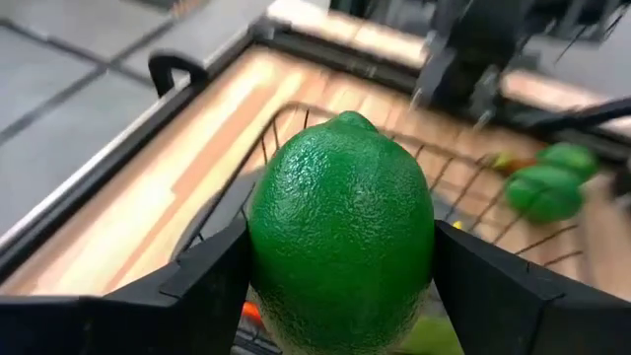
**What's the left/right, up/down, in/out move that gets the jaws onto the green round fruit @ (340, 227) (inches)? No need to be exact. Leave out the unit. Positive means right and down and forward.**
(+0, -1, -1)

